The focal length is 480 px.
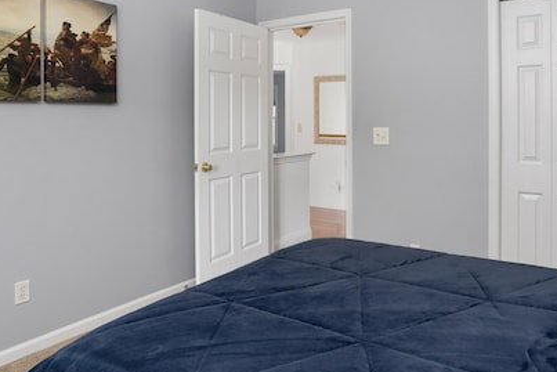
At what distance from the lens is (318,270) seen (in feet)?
5.78

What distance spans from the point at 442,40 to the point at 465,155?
0.78 metres

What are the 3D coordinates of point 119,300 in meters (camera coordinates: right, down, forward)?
(-1.00, 0.72, 3.21)

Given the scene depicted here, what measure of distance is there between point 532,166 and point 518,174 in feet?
0.32

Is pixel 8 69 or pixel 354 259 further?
pixel 8 69

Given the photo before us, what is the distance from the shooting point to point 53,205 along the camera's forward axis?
2.81 meters

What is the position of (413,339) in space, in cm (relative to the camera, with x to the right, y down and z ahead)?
(34, 38, 118)

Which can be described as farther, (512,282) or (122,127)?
(122,127)

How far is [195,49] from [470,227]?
2154 millimetres

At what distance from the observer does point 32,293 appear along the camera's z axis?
109 inches

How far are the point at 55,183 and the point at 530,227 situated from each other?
2825 mm

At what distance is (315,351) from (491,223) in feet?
7.31

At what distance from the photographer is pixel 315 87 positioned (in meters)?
6.84

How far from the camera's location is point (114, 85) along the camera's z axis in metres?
3.02

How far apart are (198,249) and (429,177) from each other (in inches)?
64.1

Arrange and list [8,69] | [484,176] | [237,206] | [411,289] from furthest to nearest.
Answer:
[237,206], [484,176], [8,69], [411,289]

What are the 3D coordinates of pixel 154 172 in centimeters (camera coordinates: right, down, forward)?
(-83, -10, 334)

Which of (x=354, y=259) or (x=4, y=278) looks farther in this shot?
(x=4, y=278)

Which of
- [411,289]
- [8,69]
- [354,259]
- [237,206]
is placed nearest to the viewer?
[411,289]

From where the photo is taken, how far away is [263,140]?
382cm

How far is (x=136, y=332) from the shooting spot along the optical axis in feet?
4.33

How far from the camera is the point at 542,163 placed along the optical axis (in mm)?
2812

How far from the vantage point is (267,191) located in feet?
12.8
